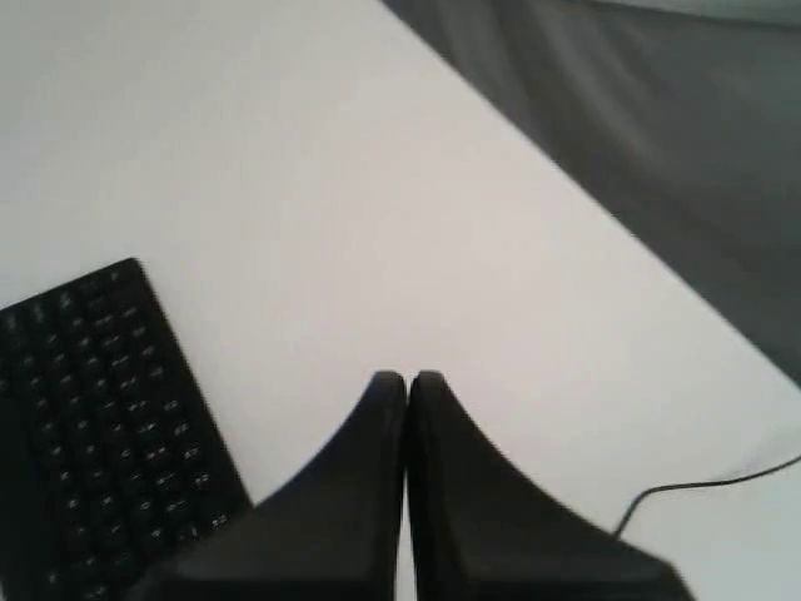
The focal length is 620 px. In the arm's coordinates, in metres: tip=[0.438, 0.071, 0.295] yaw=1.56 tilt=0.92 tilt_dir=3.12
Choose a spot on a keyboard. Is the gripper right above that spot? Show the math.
Keyboard: at (100, 427)
Going straight down, the gripper lands at: (378, 600)
Gap right in the image ~ -0.186 m
Gap up in the image ~ 0.098 m
Image right, in the arm's axes = (cos(yaw), sin(yaw)) = (cos(1.56), sin(1.56)) = (0.011, 1.000)
Image up, in the arm's axes = (-sin(yaw), cos(yaw)) = (-1.000, 0.011)
Move = gap right * image right + gap up * image up = -0.186 * (0.011, 1.000) + 0.098 * (-1.000, 0.011) = (-0.100, -0.185) m
Target = tip + move = (0.438, 0.071) + (-0.100, -0.185) = (0.338, -0.114) m
Distance to move = sqrt((-0.100)**2 + (-0.185)**2) = 0.210 m
Lined up (within 0.02 m)? 0.210 >= 0.02, so no
